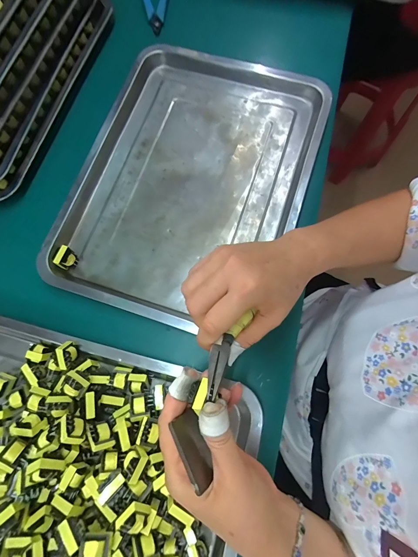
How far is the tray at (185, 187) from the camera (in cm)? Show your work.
Edge pixels: (254, 63), (131, 312)
Real size ≈ 37.6 cm
Apparent size = √((254 − 131)² + (312 − 63)²) = 278 px
Focal length ≈ 280 px
Distance = focal length × real size / apparent size = 280 × 37.6 / 278 = 37.9 cm
